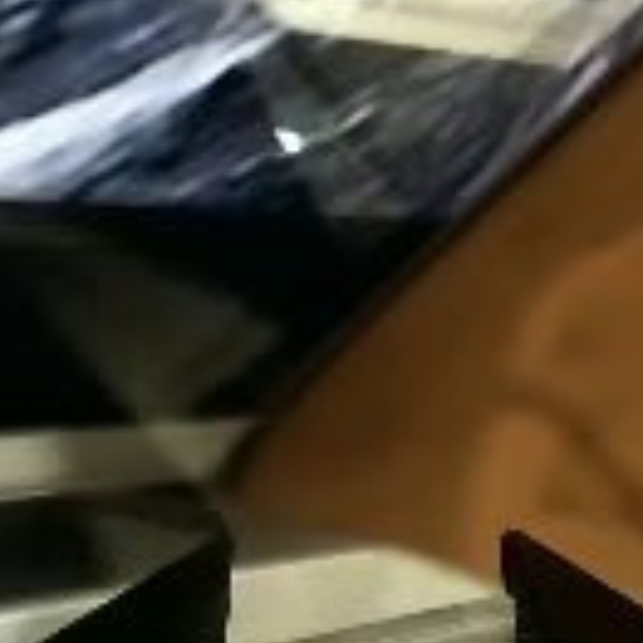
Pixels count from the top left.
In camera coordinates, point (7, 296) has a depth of 19.4 cm.
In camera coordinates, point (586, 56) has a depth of 21.9 cm.
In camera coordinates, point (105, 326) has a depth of 20.7 cm.
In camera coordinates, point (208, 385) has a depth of 22.7 cm.
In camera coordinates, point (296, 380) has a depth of 23.5 cm.
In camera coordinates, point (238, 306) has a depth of 21.9 cm.
